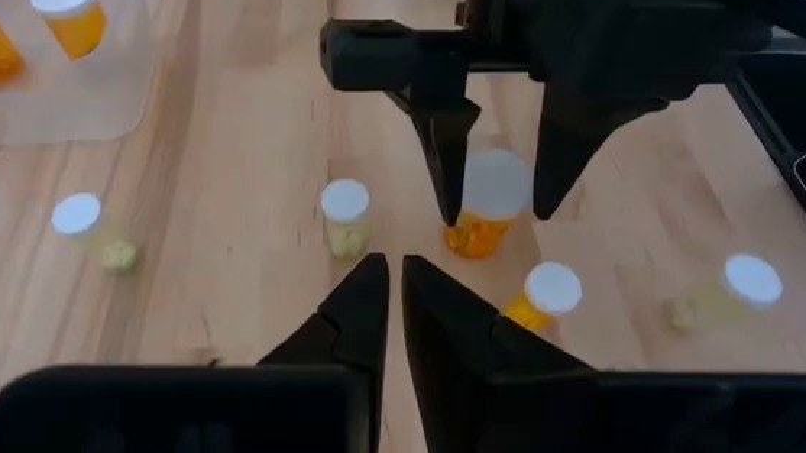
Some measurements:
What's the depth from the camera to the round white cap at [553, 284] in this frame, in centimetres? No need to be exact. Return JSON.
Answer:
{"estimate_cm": 24}
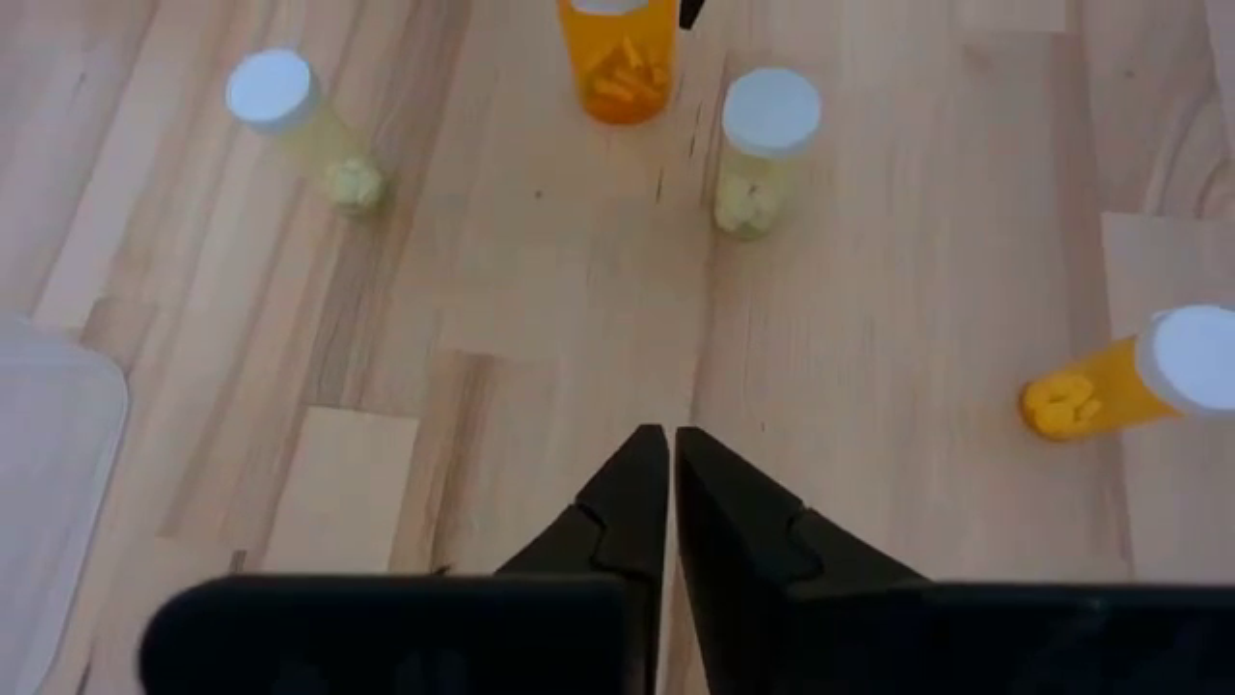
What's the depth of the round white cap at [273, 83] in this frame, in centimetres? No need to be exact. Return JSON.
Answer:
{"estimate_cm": 19}
